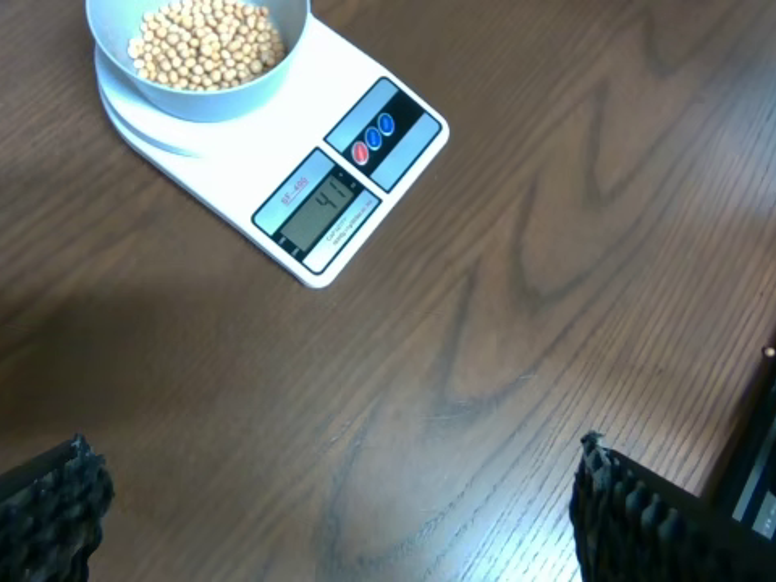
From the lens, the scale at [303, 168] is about three hundred thirty-four millimetres away.
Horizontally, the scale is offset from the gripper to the left.
